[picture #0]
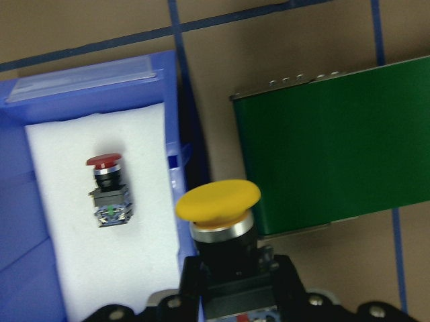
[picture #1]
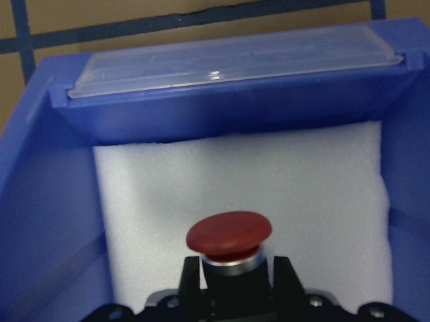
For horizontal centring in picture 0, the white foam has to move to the right.
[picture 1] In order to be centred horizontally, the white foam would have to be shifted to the left.
